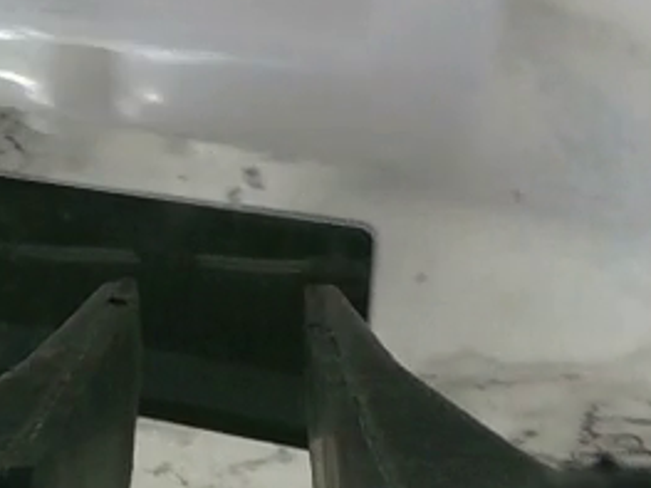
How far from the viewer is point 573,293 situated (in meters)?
0.174

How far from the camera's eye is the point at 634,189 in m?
0.163

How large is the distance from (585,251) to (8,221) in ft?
0.368

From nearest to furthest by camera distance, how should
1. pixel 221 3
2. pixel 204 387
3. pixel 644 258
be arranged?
pixel 221 3
pixel 644 258
pixel 204 387

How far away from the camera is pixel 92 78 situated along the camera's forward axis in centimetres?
8.5

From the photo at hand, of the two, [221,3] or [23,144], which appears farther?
[23,144]

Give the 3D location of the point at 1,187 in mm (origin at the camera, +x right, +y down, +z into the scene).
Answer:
(-65, -12, 191)

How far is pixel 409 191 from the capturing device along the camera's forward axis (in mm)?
172

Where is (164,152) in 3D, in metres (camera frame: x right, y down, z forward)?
(-0.030, -0.017, 0.179)

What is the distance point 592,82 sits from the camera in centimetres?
15.6

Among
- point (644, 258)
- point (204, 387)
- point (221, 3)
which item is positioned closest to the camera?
point (221, 3)

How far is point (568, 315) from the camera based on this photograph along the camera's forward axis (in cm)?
17.6

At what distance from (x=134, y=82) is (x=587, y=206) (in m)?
0.102

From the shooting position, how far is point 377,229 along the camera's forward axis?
17.7 centimetres

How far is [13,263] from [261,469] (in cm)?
6.8

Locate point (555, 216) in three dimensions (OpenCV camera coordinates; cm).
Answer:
(3.9, -0.5, 16.8)

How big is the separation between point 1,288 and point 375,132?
5.69 inches

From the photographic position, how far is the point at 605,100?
0.157 m

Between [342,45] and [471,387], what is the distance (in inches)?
4.76

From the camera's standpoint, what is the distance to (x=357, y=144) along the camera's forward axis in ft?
0.266
